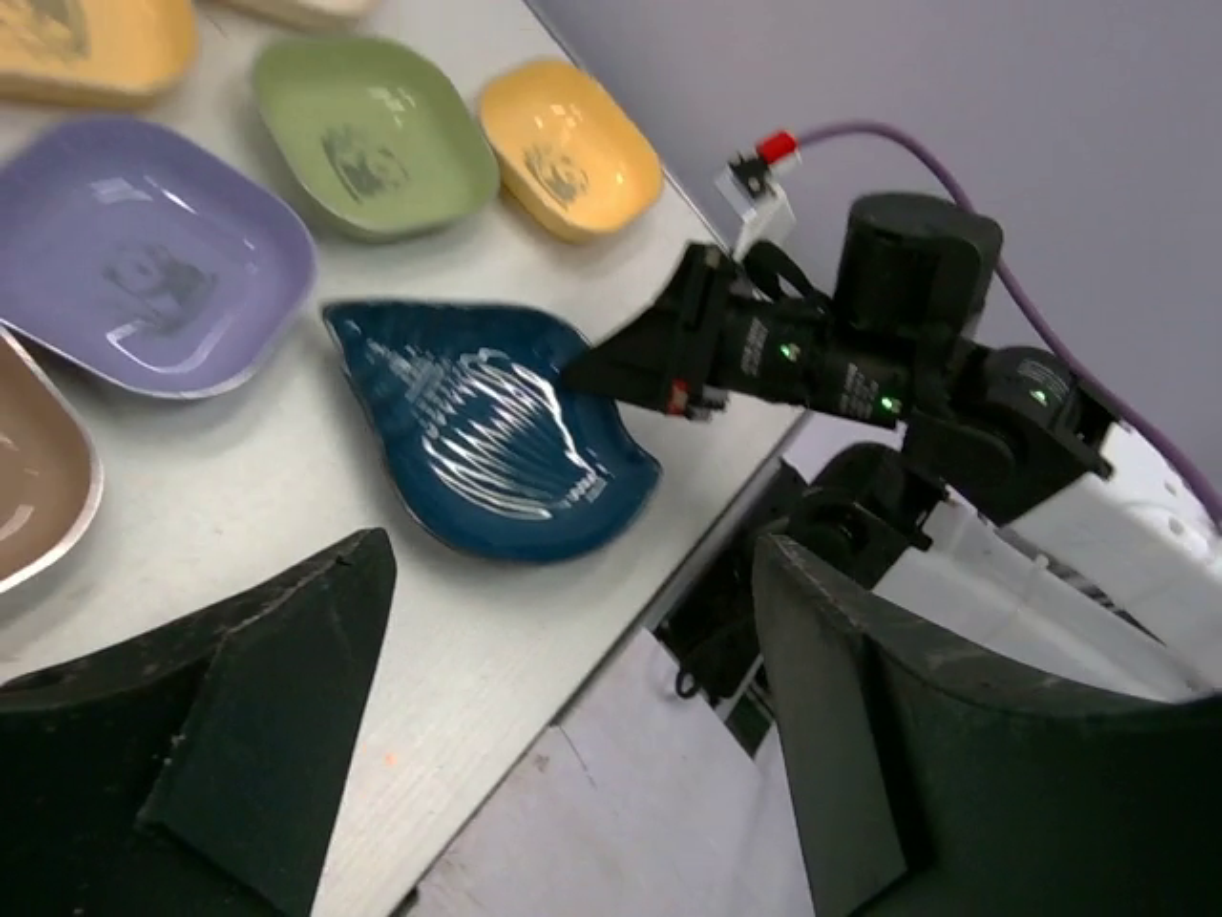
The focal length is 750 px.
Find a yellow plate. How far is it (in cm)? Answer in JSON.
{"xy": [73, 52], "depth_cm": 41.6}
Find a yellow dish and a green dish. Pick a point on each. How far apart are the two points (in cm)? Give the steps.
Yellow dish: at (579, 163), depth ≈ 60.9 cm
Green dish: at (379, 138), depth ≈ 51.0 cm
Offset across the image ≈ 13.7 cm
Depth offset = 60.9 - 51.0 = 9.9 cm
Straight-line distance = √(offset across the image² + depth offset²) = √(13.7² + 9.9²) = 16.9 cm
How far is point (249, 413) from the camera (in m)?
0.403
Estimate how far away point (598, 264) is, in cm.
58.4
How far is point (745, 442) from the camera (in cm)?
60.1
